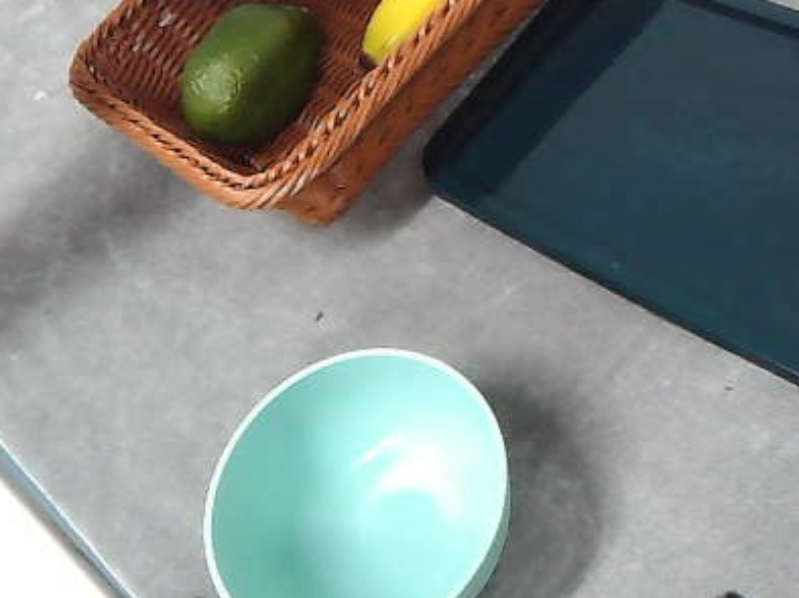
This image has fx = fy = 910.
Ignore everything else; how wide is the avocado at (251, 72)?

2.6 in

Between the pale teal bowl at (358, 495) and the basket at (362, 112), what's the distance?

6.7 in

